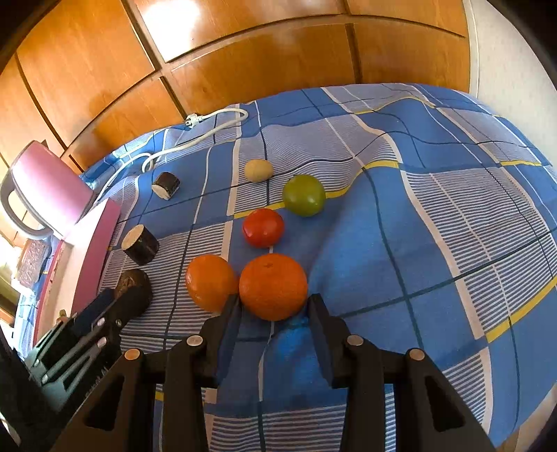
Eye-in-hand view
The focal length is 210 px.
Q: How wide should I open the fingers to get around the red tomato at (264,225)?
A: roughly 2.9 cm
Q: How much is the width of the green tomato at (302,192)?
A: roughly 3.2 cm
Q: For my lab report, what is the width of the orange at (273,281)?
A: roughly 3.7 cm
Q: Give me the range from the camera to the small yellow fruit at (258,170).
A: roughly 20.0 cm
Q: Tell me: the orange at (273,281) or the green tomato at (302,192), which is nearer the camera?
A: the orange
